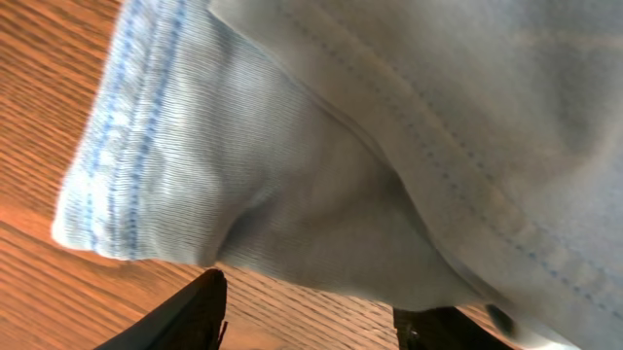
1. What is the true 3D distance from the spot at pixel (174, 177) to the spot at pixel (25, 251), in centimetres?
11.2 cm
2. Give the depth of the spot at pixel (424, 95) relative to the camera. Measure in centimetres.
7.1 cm
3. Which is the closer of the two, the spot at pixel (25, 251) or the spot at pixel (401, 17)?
The spot at pixel (401, 17)
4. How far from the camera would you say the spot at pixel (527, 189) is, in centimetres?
7.3 cm
